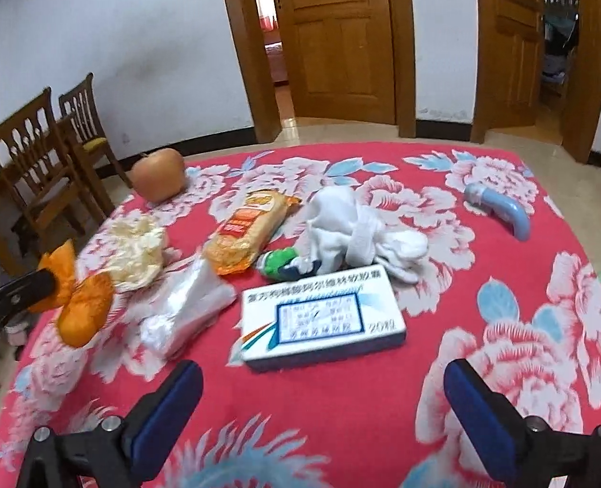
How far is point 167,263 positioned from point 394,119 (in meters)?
1.850

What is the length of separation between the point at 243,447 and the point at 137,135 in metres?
2.397

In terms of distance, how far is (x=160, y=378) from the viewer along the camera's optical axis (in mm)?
162

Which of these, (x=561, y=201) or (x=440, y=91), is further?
(x=440, y=91)

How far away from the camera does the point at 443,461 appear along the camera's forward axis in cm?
9.9

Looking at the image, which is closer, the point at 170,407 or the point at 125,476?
the point at 125,476

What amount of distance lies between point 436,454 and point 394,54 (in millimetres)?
1850

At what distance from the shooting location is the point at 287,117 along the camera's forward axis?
7.081 feet

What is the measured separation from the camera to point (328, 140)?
170.2cm

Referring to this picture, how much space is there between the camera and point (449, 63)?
1.228m

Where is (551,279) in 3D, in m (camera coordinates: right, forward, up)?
(0.188, 0.160, -0.020)

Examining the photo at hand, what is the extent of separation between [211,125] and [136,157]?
2.600 feet

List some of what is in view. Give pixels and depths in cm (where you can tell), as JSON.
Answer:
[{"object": "apple", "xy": [159, 174], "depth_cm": 30.9}, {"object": "white medicine box", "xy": [324, 323], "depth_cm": 15.1}, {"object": "orange snack packet", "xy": [247, 228], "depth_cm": 22.4}, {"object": "clear plastic bag", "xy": [188, 310]}, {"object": "orange wrapper", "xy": [83, 310], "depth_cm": 15.3}, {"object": "cream crumpled wrapper", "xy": [138, 247], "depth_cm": 21.5}]

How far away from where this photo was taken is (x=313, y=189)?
28.8 centimetres

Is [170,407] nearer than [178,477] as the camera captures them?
Yes

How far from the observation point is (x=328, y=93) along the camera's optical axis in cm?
186.6

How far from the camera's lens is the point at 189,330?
0.560 ft

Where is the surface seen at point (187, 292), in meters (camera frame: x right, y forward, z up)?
(-0.072, 0.173, -0.029)
